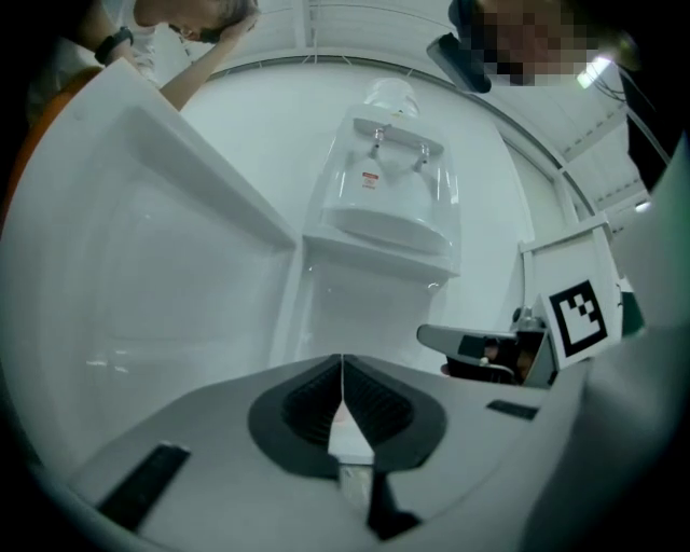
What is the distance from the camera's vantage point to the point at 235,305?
183 millimetres

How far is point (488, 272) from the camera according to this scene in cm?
39.6

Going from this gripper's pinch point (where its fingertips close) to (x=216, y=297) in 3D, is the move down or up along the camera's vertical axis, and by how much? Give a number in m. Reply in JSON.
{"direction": "up", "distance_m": 0.028}

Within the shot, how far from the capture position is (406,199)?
311 mm

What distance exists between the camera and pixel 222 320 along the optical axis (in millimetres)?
166

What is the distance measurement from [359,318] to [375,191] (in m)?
0.252

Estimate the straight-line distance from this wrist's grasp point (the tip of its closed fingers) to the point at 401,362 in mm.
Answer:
223

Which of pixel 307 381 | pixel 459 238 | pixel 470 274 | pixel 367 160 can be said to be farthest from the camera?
pixel 470 274

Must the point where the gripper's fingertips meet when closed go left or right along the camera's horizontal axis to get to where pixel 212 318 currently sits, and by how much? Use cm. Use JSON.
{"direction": "left", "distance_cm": 15.7}

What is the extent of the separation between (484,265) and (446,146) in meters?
0.355

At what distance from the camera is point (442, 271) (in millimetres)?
261

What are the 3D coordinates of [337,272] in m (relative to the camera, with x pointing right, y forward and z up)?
(-0.011, 0.290, 0.004)

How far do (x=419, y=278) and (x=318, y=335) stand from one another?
0.700 feet

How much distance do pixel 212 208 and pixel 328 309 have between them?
0.225 meters

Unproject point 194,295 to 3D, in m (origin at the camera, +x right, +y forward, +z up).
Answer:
(-0.149, 0.129, -0.021)

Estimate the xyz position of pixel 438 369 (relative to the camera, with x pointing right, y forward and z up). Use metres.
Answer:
(0.189, 0.274, -0.191)

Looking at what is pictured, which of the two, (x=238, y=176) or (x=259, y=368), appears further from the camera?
(x=259, y=368)

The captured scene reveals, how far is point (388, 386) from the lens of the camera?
63mm

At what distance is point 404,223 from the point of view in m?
0.233

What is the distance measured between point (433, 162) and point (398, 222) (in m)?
0.280

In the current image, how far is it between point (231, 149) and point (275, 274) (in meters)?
0.526

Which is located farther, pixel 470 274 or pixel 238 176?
pixel 470 274

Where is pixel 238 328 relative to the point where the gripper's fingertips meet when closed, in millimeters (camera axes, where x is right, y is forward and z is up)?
(-149, 82, -19)

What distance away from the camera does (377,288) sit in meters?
0.293

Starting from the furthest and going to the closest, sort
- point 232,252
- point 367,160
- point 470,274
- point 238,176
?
point 470,274 > point 367,160 > point 232,252 > point 238,176

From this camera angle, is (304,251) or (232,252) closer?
(232,252)

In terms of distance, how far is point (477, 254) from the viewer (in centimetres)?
39.8
